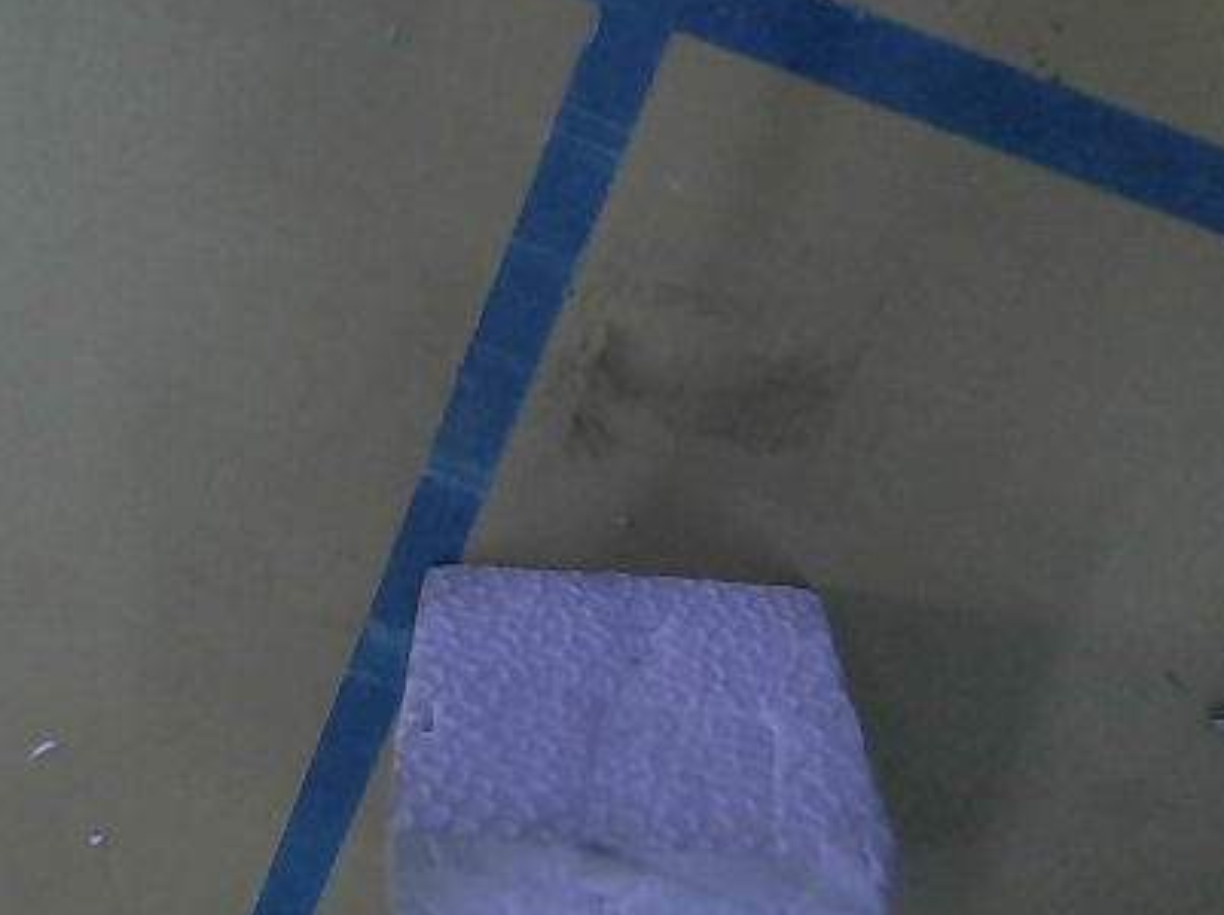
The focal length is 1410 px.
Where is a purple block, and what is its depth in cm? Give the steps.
Pixel: (636, 870)
Edges: (388, 870), (887, 908)
Apparent size = √((887 - 388)² + (908 - 870)²) = 500 px
Physical size ≈ 5.7 cm
Depth = focal length · physical size / apparent size = 1410 · 5.7 / 500 = 16.1 cm
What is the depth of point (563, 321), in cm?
19.3
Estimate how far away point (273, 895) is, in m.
0.243
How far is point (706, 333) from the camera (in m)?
0.192
